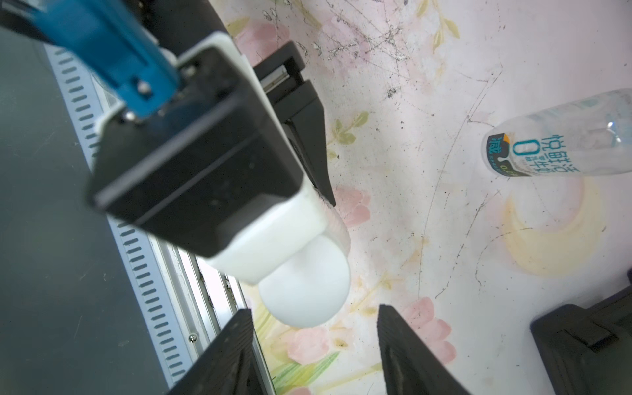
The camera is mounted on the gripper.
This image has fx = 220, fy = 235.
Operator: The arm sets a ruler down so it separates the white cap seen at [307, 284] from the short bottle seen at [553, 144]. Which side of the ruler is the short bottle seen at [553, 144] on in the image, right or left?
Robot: right
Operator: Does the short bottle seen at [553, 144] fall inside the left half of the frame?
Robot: no
